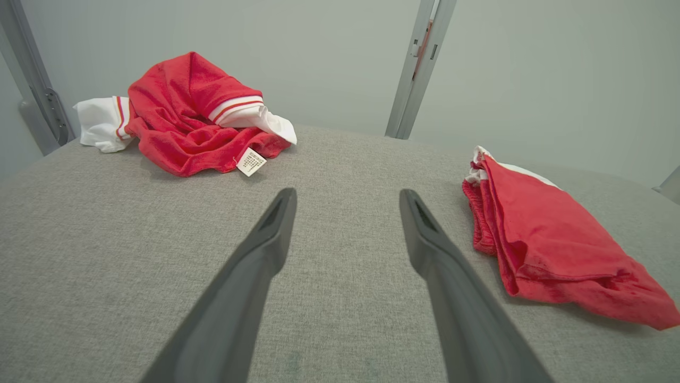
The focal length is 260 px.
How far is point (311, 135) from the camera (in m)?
0.405
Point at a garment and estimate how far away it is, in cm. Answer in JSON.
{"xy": [197, 116], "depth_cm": 32.5}
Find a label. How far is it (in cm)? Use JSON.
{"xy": [251, 161], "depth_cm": 27.8}
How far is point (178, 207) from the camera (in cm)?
23.9
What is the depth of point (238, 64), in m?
0.669
